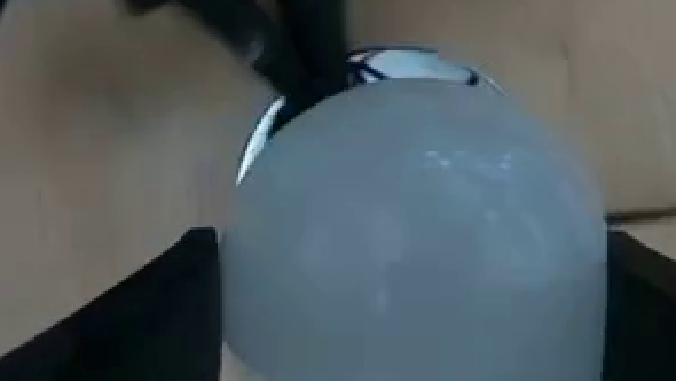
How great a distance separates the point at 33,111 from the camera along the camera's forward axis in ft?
0.803

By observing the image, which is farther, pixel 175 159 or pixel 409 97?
pixel 175 159

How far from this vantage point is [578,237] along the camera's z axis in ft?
0.324

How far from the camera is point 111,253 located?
247 millimetres

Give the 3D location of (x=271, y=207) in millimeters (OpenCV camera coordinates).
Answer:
(-9, 2, 101)

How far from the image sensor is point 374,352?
3.86 inches

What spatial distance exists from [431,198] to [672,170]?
0.567ft

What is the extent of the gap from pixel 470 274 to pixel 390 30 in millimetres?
158

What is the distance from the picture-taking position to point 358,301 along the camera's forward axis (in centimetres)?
9.7

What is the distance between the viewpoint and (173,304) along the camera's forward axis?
0.082 meters

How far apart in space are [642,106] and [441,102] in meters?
0.160

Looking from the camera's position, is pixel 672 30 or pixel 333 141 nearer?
pixel 333 141

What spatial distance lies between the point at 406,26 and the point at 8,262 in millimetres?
153

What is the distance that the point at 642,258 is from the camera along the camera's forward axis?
0.316 ft

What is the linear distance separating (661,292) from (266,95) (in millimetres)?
174

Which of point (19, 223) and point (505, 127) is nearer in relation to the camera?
point (505, 127)

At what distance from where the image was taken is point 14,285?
9.79 inches

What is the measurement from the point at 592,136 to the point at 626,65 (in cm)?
2.6

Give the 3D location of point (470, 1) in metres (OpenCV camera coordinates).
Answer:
(0.043, -0.062, 0.239)

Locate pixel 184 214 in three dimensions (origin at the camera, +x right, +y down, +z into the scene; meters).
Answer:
(-0.051, 0.008, 0.246)

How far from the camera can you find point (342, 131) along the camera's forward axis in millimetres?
102
